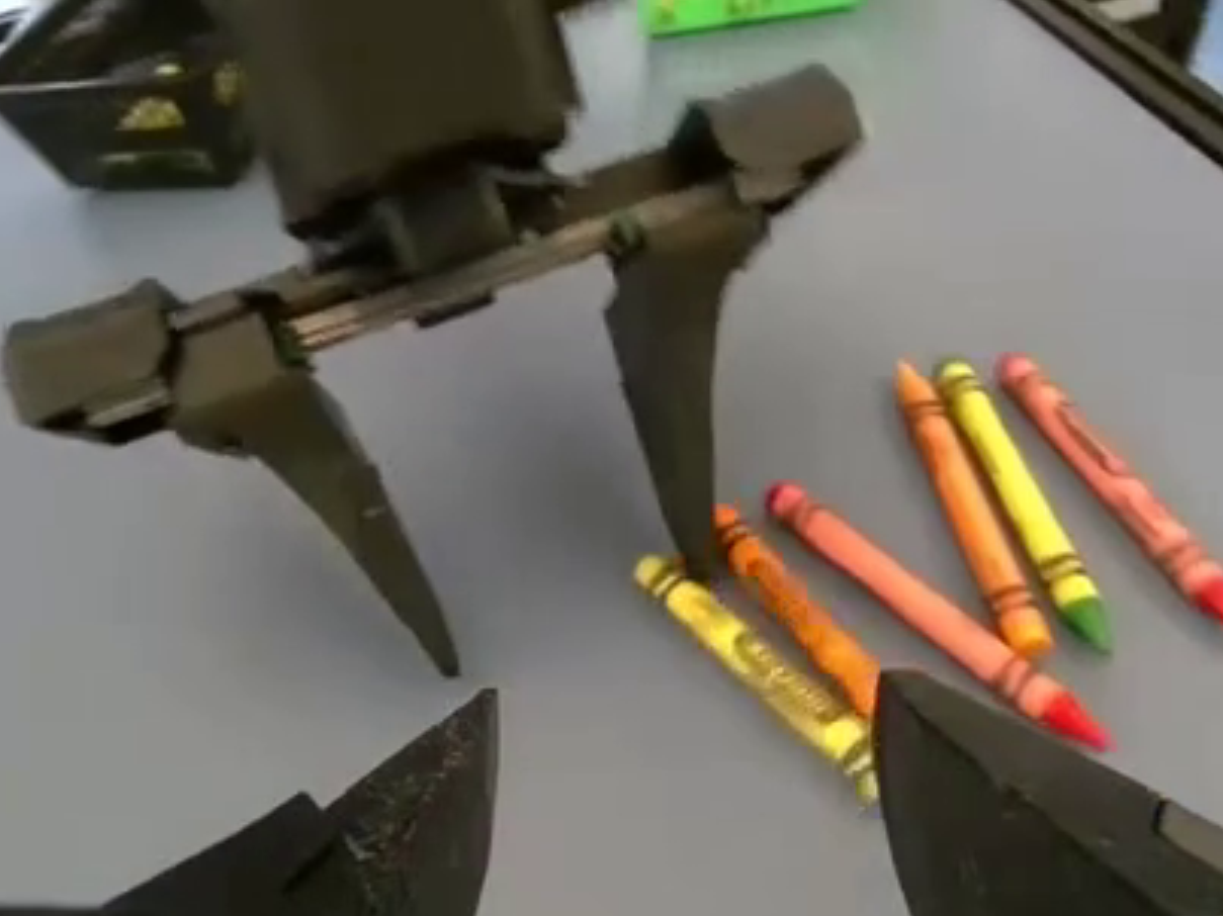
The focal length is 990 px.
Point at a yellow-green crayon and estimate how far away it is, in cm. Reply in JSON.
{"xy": [972, 407], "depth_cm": 24.2}
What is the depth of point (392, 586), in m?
0.214
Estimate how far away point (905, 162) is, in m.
0.332
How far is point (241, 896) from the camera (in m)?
0.061
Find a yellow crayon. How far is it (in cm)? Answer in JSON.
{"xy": [823, 723], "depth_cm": 19.9}
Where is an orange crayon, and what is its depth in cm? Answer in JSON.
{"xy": [1033, 693], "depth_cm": 19.2}
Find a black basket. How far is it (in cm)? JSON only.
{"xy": [116, 86], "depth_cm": 36.9}
